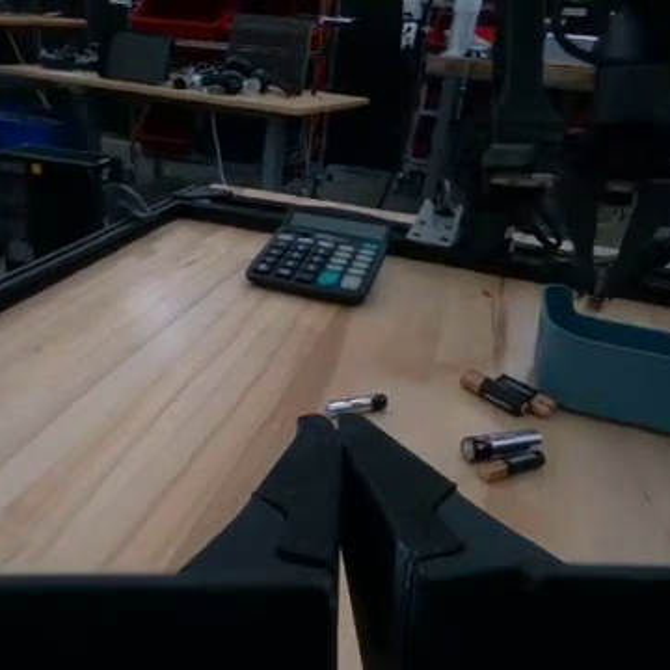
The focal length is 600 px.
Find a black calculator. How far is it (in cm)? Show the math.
Location: (322, 257)
Edge pixels: (268, 243), (380, 267)
Size in the image = √((380 − 268)² + (267 − 243)²) = 115 px
True size ≈ 11.8 cm
Distance from the camera = focal length × true size / size in the image = 600 × 11.8 / 115 = 61.6 cm
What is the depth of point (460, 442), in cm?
37.2
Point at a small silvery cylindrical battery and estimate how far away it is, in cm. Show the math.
Location: (482, 447)
Edge pixels: (462, 450), (541, 439)
Size in the image = √((541 − 462)² + (450 − 439)²) = 80 px
True size ≈ 5.1 cm
Distance from the camera = focal length × true size / size in the image = 600 × 5.1 / 80 = 38.2 cm
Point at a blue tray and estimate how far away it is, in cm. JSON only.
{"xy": [669, 382], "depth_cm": 38.0}
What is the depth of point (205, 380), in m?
0.425
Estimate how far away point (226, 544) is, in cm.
6.3
